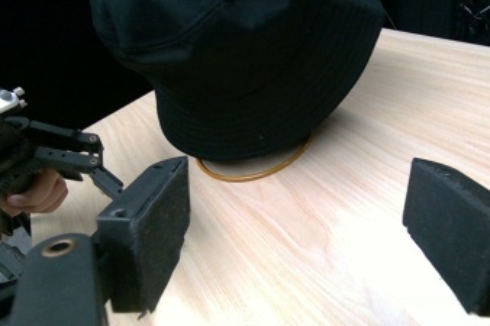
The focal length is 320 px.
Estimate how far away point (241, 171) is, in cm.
37.0
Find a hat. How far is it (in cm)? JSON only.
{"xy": [248, 48], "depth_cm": 23.9}
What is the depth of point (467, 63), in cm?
39.6
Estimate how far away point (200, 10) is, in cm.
21.7
